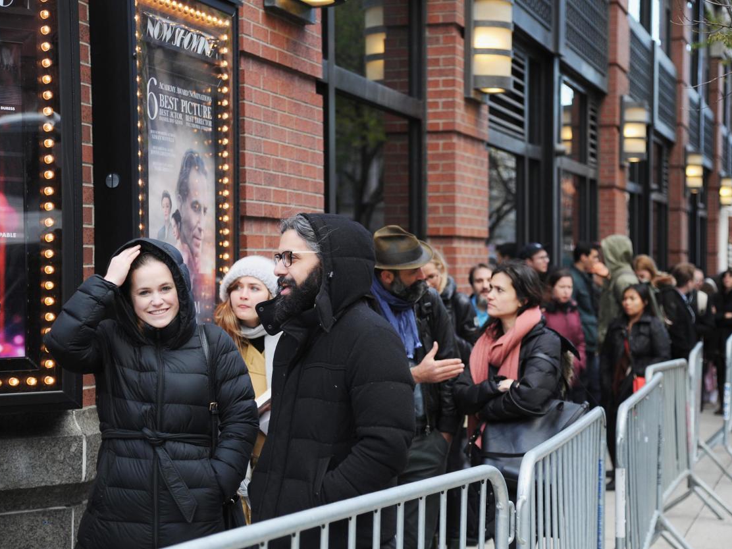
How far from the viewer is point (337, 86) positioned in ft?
22.5

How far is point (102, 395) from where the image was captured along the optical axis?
3287 mm

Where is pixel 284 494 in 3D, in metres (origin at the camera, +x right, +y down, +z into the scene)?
(-0.25, 0.68, 2.93)

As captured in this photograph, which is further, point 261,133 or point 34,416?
point 261,133

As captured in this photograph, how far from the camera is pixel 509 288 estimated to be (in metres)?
4.97

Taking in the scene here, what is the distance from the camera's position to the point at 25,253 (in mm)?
3950

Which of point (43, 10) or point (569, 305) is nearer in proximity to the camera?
point (43, 10)

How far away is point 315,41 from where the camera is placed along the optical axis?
6239 mm

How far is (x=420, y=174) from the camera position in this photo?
8338mm

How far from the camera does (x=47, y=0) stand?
400 centimetres

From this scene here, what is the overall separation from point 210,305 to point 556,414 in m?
1.90

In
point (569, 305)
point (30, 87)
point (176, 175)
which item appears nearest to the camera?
point (30, 87)

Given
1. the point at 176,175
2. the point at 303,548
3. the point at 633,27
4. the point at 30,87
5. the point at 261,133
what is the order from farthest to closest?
1. the point at 633,27
2. the point at 261,133
3. the point at 176,175
4. the point at 30,87
5. the point at 303,548

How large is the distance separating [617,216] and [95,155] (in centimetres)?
1168

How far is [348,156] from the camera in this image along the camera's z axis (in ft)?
24.1

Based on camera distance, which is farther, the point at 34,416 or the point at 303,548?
the point at 34,416

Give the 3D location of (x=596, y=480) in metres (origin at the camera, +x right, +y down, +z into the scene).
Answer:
(1.04, 0.93, 4.24)

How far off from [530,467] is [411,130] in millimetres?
5535

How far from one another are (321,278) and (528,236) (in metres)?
8.66

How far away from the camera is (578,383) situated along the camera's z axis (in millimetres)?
5605

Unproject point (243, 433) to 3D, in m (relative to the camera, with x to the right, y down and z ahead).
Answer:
(-0.43, 0.56, 3.34)

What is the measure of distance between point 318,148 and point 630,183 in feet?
39.7

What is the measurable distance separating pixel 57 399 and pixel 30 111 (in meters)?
1.22
